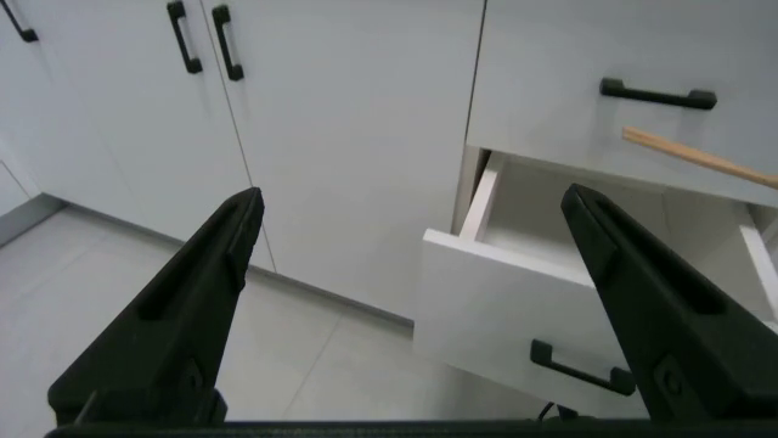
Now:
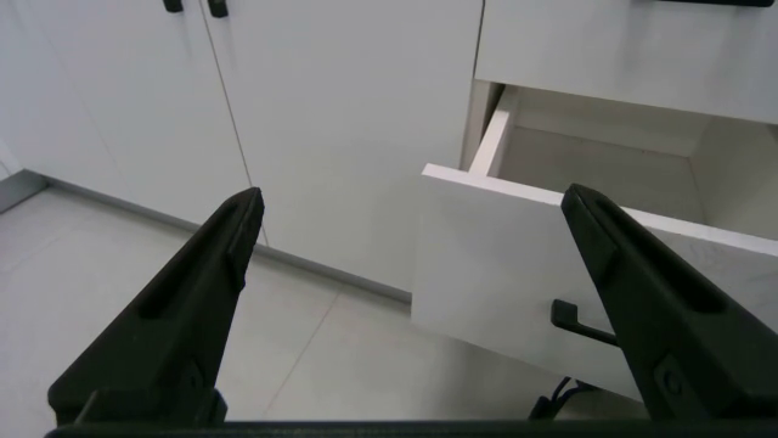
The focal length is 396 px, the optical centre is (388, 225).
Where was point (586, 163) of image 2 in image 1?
hidden
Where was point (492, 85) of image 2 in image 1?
[482, 149]
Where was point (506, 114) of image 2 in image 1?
[494, 174]
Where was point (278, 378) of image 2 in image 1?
[286, 397]
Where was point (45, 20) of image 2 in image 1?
[72, 69]
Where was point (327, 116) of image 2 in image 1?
[333, 167]
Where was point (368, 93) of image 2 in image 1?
[371, 150]
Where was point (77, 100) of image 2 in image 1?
[97, 137]
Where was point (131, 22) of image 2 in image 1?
[153, 77]
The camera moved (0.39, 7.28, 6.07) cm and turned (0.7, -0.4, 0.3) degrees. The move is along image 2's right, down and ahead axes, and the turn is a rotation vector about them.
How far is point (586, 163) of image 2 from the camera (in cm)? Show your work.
In image 1: hidden, so can't triangulate
Depth by eye ≈ 63.3 cm
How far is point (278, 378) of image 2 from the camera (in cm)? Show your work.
In image 1: (286, 397)
Lens distortion: small
Corrected for the turn = (286, 397) rotated by (-0.7, 0.4, -0.3) degrees = (289, 403)
Parallax in y = 403 − 378 = 25 px
Pixels from centre = 403 − 225 = 178 px
Depth = (focal length × move down − pixels from centre × move ahead) ÷ parallax = (396 × 7.28 − 178 × 6.07) ÷ 25 = (2882.88 − 1080.46) ÷ 25 = 1802.42 ÷ 25 = 72.1 cm
